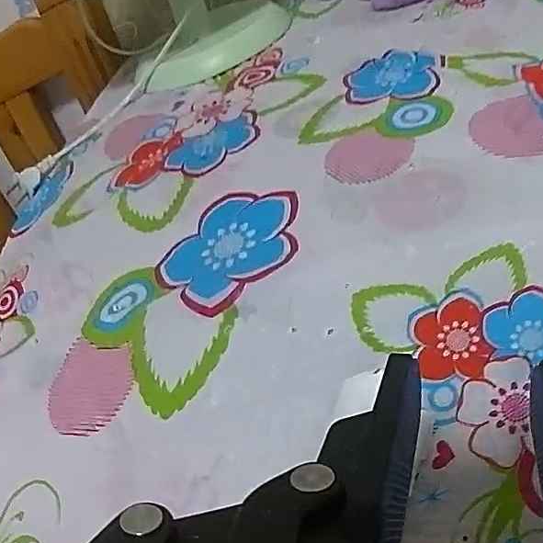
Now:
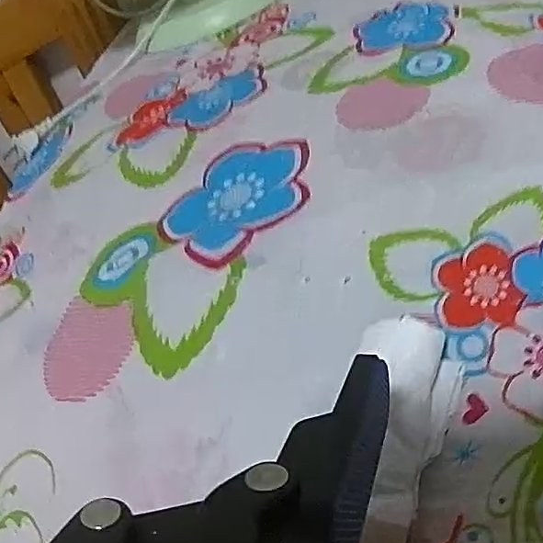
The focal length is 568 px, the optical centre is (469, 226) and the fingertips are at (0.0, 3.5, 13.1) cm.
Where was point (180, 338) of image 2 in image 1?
[176, 381]
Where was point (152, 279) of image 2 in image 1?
[150, 324]
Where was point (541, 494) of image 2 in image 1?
[500, 534]
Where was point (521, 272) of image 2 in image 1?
[491, 327]
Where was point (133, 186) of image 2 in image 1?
[132, 229]
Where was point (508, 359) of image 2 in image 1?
[475, 410]
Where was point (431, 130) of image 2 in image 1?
[414, 184]
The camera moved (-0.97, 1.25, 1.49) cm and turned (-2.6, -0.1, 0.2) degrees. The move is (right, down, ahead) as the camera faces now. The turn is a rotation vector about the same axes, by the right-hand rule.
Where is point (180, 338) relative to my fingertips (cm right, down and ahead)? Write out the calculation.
In image 1: (176, 381)
Lens distortion: too large to triangulate
Depth by eye ≈ 20.5 cm
Right of the camera ≈ -11.7 cm
Down from the camera ≈ 4.5 cm
From the fingertips = (right, down, depth) - fingertips = (-11.7, 4.5, 20.5) - (0.0, 3.5, 13.1) = (-11.7, 1.0, 7.4) cm
Between the fingers? no
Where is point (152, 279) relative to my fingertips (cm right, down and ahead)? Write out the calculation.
In image 1: (150, 324)
Lens distortion: too large to triangulate
Depth by eye ≈ 23.1 cm
Right of the camera ≈ -14.6 cm
Down from the camera ≈ 2.5 cm
From the fingertips = (right, down, depth) - fingertips = (-14.6, 2.5, 23.1) - (0.0, 3.5, 13.1) = (-14.6, -1.0, 10.0) cm
Between the fingers? no
